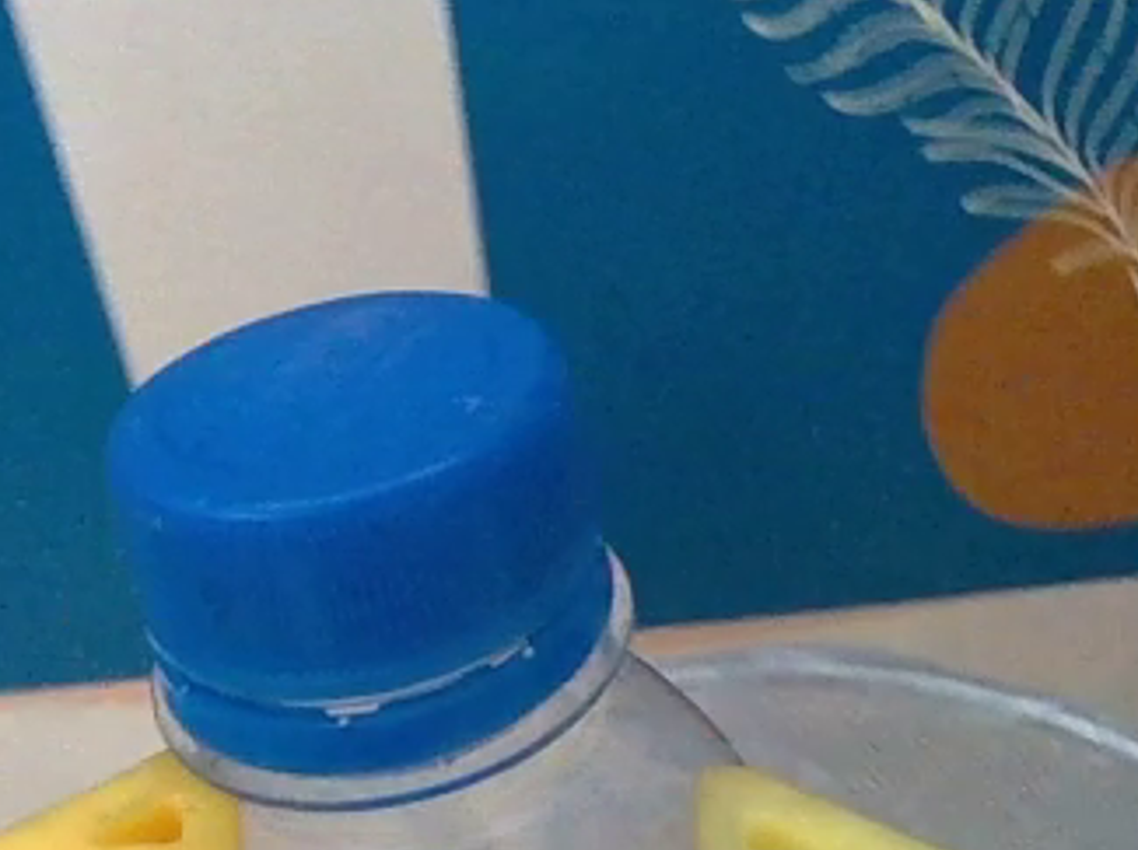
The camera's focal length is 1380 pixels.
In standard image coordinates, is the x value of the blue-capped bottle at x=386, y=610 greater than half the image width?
no
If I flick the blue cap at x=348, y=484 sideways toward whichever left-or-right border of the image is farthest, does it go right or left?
right
